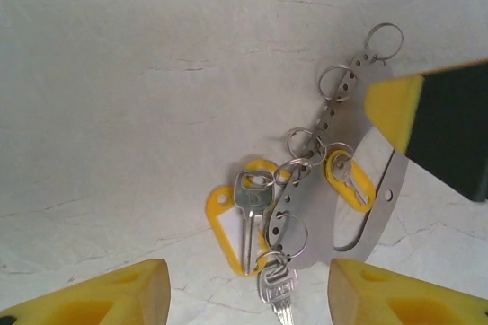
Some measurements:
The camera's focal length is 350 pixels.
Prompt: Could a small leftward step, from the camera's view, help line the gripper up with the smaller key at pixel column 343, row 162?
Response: No.

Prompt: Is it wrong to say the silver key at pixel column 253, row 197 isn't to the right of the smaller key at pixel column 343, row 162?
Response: No.

